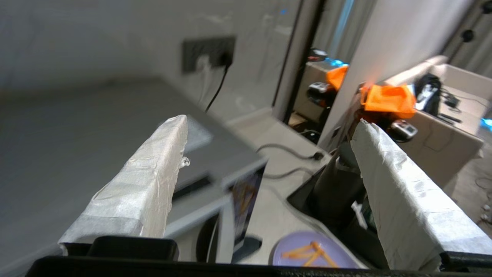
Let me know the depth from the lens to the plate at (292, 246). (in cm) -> It's 57.4 centimetres away.
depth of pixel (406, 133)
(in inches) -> It's roughly 68.9 inches from the lens.
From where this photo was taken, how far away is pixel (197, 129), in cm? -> Around 42.3 centimetres.
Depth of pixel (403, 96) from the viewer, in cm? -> About 179.9 centimetres.
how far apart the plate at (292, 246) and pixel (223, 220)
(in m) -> Approximately 0.310 metres.
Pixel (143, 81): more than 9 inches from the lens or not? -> yes
